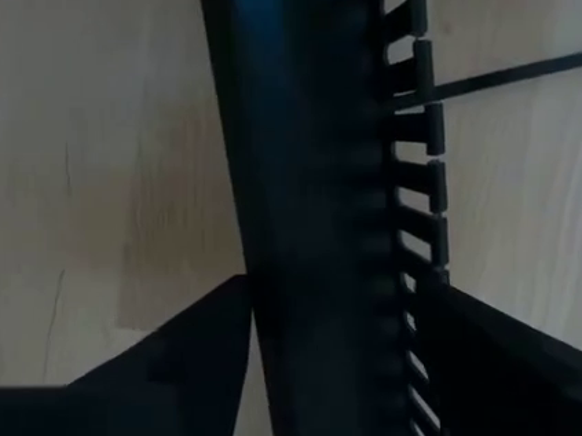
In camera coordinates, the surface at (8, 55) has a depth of 12.8 cm.
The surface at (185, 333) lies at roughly 7.2 cm from the camera.
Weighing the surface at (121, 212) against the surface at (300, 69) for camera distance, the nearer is the surface at (300, 69).
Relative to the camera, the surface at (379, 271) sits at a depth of 13.3 cm.
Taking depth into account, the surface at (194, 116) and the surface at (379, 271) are 7.5 cm apart.
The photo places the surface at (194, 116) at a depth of 14.0 cm.
